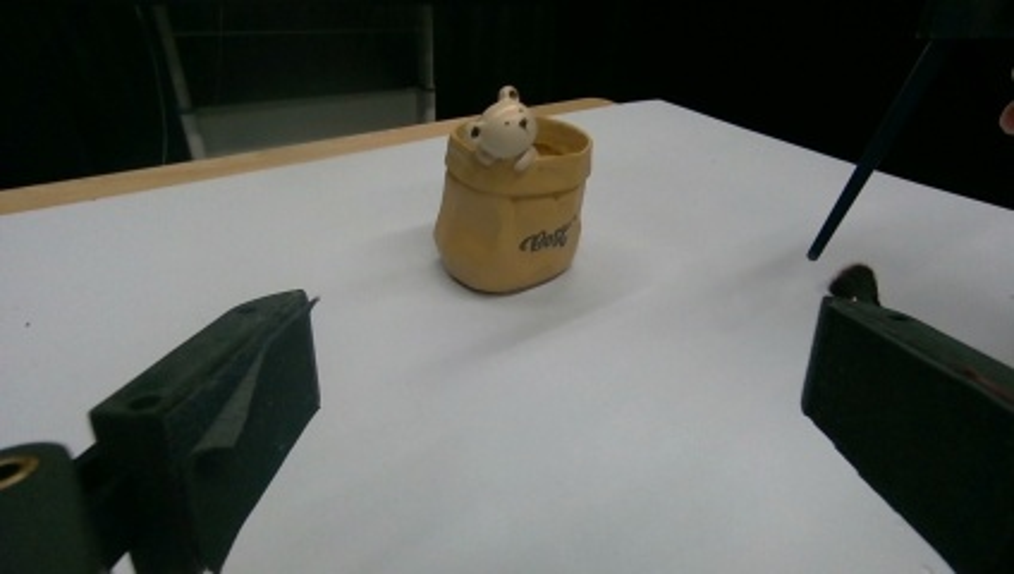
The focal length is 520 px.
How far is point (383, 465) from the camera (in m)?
0.195
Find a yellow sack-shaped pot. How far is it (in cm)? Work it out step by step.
Position in the image: (508, 221)
Opposite edges: (442, 193), (579, 214)
Size in pixels = √((579 − 442)² + (214 − 193)²) = 139 px
Real size ≈ 7.5 cm
Distance from the camera = focal length × real size / size in pixels = 520 × 7.5 / 139 = 28.1 cm
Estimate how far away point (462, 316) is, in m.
0.273
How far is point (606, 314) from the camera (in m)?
0.283
